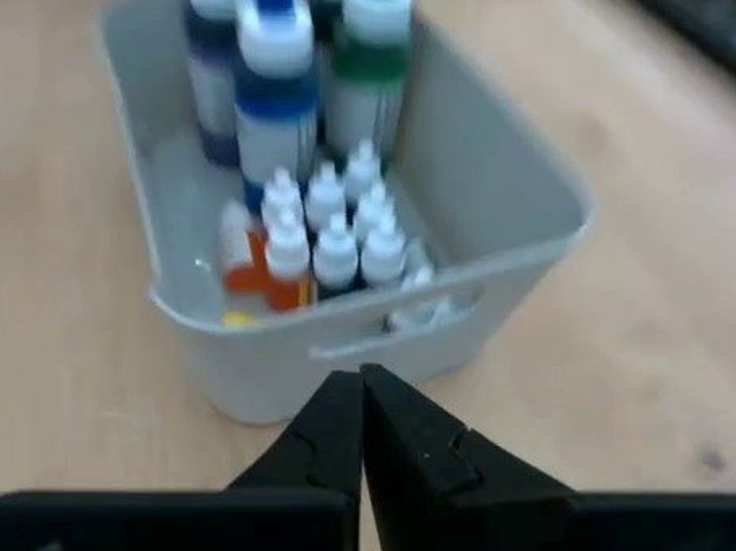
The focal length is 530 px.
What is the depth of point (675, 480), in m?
0.187
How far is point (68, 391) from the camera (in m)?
0.202
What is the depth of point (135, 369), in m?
0.209
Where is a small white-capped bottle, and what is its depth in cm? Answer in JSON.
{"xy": [335, 256], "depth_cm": 19.6}
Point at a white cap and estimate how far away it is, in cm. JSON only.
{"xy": [390, 33], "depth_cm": 20.8}
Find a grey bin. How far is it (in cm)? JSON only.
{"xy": [494, 207], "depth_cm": 20.5}
